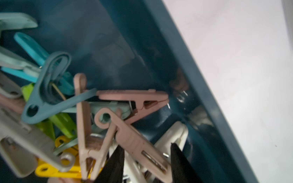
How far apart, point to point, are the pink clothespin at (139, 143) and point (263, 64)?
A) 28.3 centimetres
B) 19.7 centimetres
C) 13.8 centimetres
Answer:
C
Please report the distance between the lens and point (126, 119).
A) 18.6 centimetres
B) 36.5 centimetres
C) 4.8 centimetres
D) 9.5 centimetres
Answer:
D
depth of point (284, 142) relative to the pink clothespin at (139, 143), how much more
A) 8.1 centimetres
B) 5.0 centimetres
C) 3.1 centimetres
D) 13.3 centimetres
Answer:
B
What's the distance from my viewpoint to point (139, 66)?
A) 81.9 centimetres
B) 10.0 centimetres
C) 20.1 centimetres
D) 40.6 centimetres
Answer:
B
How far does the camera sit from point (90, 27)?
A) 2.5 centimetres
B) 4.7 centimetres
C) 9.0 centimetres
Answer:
C
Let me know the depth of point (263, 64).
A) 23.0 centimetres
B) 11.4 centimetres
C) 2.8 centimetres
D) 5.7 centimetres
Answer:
B
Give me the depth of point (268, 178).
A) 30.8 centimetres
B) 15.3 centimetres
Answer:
B
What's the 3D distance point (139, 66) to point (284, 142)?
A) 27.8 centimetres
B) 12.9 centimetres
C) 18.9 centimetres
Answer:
C
